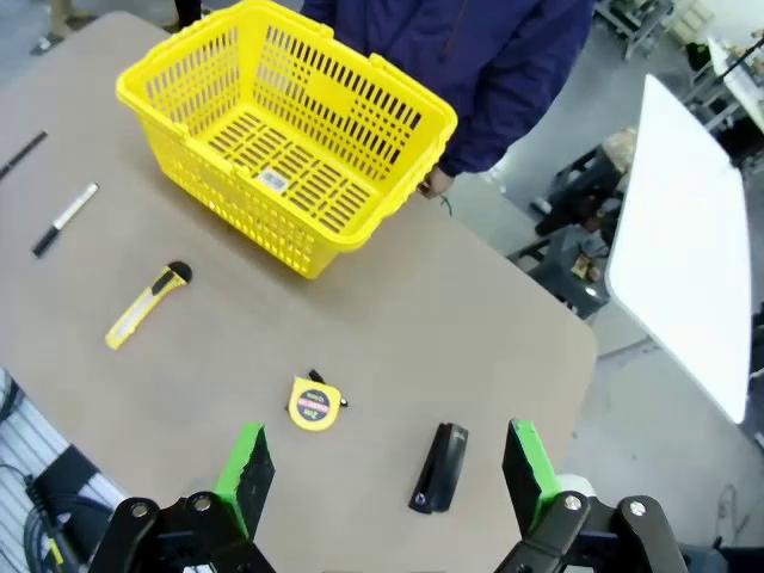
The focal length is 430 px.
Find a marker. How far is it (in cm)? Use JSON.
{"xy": [49, 238], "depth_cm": 47.2}
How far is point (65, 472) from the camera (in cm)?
48.7
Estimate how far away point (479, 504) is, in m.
0.532
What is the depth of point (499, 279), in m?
0.669
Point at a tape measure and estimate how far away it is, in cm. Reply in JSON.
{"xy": [314, 406], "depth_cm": 49.8}
